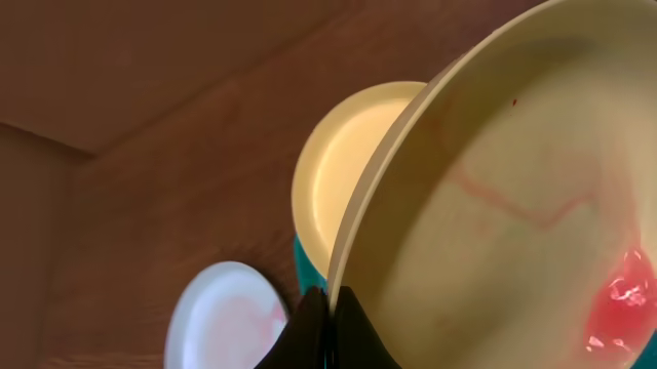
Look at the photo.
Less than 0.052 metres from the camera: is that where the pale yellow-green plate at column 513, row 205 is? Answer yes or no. No
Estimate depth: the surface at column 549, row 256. It's 13.0 centimetres away.
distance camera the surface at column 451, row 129 Around 10.1 centimetres.
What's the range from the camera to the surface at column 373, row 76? I'd say 35.9 centimetres.
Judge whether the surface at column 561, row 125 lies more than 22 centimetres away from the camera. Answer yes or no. No
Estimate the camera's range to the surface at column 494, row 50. It's roughly 9.3 centimetres from the lens.
